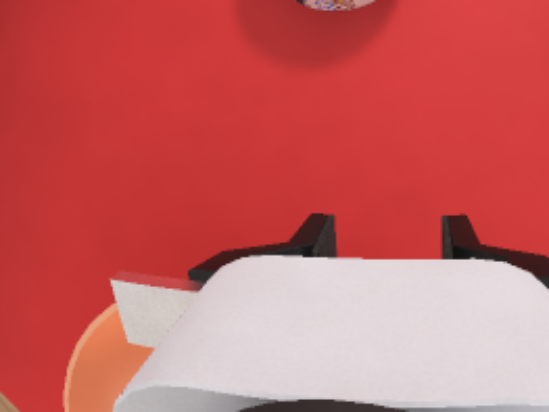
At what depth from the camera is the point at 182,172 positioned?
10.41 inches

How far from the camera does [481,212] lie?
21.7cm

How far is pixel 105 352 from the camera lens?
235 millimetres

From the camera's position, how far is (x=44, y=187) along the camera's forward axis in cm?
29.8

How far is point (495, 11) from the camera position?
0.207m

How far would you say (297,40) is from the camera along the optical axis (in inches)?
9.44

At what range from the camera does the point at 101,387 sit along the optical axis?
9.56 inches

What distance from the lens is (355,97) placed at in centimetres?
23.2

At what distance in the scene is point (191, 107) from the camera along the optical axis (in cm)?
26.1

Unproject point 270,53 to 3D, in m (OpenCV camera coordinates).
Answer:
(-0.004, -0.077, 0.245)
